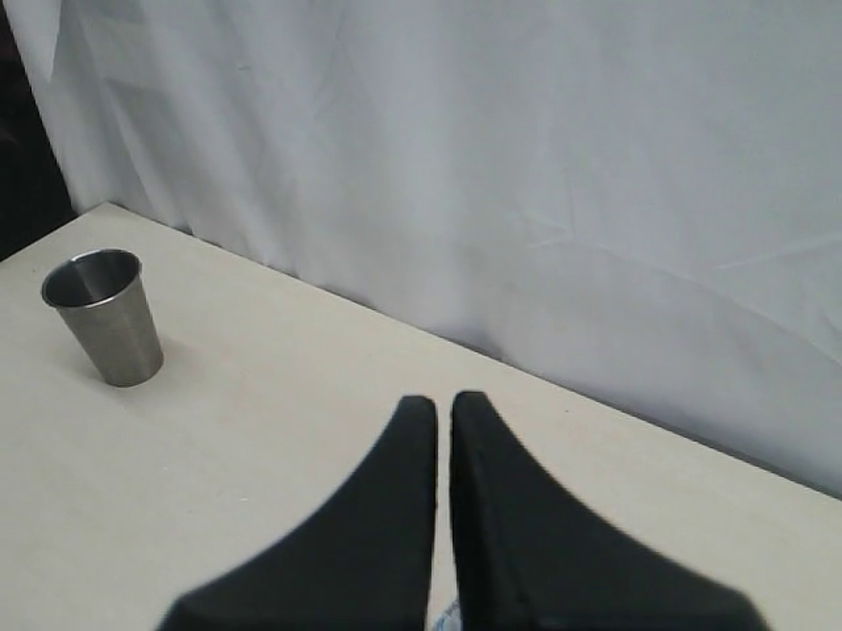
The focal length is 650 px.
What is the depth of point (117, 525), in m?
0.567
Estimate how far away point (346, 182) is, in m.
0.686
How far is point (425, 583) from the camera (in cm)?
6.1
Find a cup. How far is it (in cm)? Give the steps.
Pixel: (104, 317)
Edges: (85, 254), (117, 386)
Apparent span = √((117 - 85)² + (386 - 254)²) = 136 px
True span ≈ 14.2 cm
Distance = focal length × true span / apparent span = 650 × 14.2 / 136 = 67.9 cm
